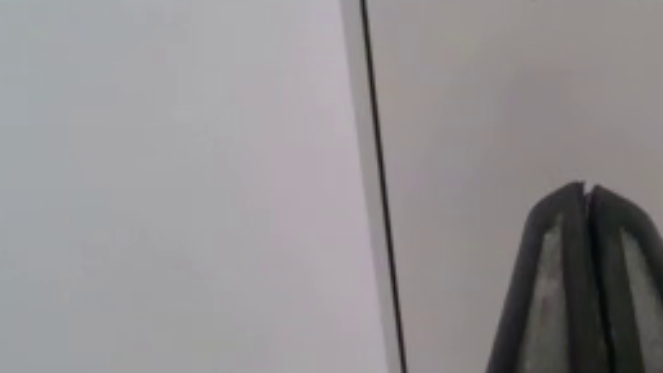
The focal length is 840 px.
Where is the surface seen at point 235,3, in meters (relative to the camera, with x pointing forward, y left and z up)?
(0.719, 0.072, 0.144)

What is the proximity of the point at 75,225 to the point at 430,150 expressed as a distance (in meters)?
0.503

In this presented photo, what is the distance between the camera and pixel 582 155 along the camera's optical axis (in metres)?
0.453

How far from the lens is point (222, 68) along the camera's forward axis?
0.754 m

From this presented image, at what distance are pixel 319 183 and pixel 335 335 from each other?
20.6 centimetres

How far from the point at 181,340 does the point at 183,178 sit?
0.703 ft

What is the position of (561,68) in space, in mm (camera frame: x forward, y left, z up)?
(421, -116, 61)

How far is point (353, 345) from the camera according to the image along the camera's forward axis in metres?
0.949

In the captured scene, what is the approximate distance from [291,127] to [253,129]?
0.110 feet

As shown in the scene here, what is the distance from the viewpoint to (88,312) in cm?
92.6

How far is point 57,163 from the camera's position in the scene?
81.9 cm

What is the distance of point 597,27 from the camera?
0.407 m

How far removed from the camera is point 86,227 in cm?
86.1

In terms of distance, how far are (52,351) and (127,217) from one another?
0.678ft

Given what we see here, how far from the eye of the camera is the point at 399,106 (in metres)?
0.433

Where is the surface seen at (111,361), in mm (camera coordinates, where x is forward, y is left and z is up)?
(970, 230, -190)

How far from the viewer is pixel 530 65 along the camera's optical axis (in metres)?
0.420

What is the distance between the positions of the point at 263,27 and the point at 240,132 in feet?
0.343
